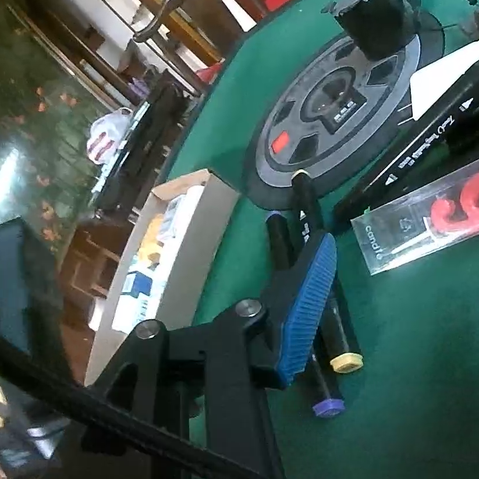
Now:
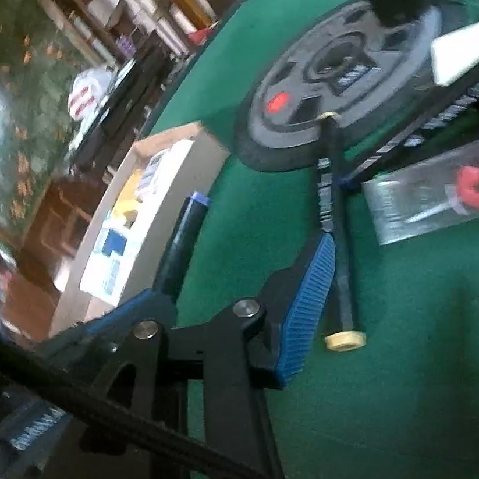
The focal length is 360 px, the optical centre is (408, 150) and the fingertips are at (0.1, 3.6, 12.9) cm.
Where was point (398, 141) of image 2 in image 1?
[380, 178]
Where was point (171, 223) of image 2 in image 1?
[191, 264]
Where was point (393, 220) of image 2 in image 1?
[380, 251]
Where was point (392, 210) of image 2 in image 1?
[378, 242]
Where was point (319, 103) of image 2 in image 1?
[316, 141]
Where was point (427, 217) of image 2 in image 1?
[409, 247]
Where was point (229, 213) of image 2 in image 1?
[243, 252]
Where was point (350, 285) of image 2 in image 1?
[345, 314]
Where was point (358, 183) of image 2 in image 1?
[347, 220]
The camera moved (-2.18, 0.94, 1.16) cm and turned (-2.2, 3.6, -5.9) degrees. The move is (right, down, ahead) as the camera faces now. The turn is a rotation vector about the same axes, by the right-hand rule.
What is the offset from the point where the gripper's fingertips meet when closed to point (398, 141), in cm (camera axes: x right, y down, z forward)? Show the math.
Match in image 1: (380, 178)
Lens distortion: small
Corrected for the turn = (380, 178) rotated by (2.2, -3.6, 5.9) degrees = (355, 160)
Shift in x = 355 - 398 = -43 px
Pixels from centre = 355 - 408 = -53 px
Depth = (focal length * move right - pixels from centre * move ahead) / shift = (360 * (-2.18) - (-53) * 1.16) / (-43) = (-784.8 - (-61.48)) / (-43) = -723.32 / (-43) = 16.8 cm
Right of the camera = (x - centre x) * depth / focal length = (398 - 408) * 16.8 / 360 = -0.5 cm
Down from the camera = (y - centre y) * depth / focal length = (141 - 150) * 16.8 / 360 = -0.4 cm
Offset = (right, down, depth) - fingertips = (-0.5, -0.4, 16.8) - (0.1, 3.6, 12.9) = (-0.6, -4.0, 3.9) cm
Between the fingers? no
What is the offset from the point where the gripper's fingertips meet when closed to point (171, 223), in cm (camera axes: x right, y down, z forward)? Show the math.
Match in image 1: (191, 264)
Lens distortion: too large to triangulate
Depth by eye ~ 22.3 cm
Right of the camera ~ -17.7 cm
Down from the camera ~ 5.4 cm
Offset = (right, down, depth) - fingertips = (-17.7, 5.4, 22.3) - (0.1, 3.6, 12.9) = (-17.8, 1.8, 9.4) cm
Between the fingers? no
